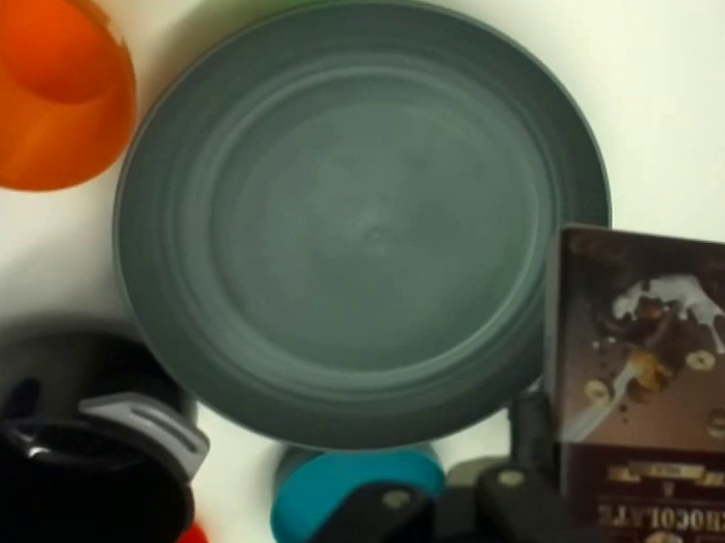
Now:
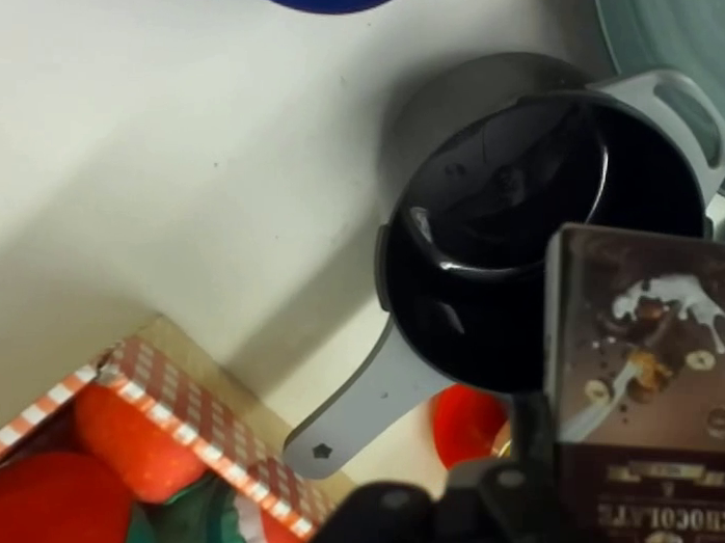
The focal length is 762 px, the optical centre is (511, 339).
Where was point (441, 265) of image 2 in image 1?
[29, 451]
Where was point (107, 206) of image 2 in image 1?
out of view
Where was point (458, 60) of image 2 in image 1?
[40, 314]
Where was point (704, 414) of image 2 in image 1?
moved
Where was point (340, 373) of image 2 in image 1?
out of view
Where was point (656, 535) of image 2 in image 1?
moved
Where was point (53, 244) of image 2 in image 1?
out of view
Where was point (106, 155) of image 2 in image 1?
out of view
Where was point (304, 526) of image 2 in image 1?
out of view
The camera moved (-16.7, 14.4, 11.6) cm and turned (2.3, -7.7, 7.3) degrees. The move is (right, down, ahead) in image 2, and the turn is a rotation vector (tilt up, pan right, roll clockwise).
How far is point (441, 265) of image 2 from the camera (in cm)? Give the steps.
Match in image 1: (29, 451)
Lens distortion: small
Corrected for the turn = (29, 451) rotated by (-2.3, 7.7, -7.3) degrees = (177, 524)
Parallax in x = 177 - 441 = -264 px
Pixels from centre = 177 - 511 = -334 px
Depth = (focal length * move right - pixels from centre * move ahead) / parallax = (762 * (-16.7) - (-334) * 11.6) / (-264) = (-12725.4 - (-3874.4)) / (-264) = -8851 / (-264) = 33.5 cm
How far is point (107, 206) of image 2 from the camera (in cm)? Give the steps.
Match in image 1: out of view, so can't triangulate
Depth by eye ~ 29.9 cm
